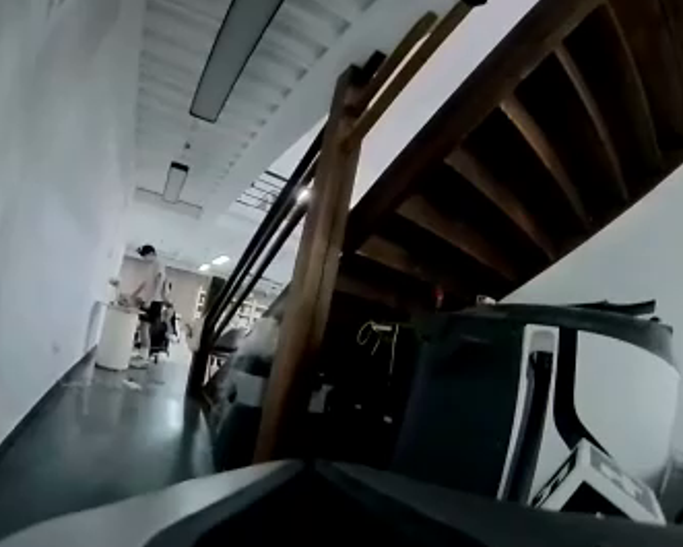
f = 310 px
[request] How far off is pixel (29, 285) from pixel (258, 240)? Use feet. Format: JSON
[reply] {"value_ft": 4.7}
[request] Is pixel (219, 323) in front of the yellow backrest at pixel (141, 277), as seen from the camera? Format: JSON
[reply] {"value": null}
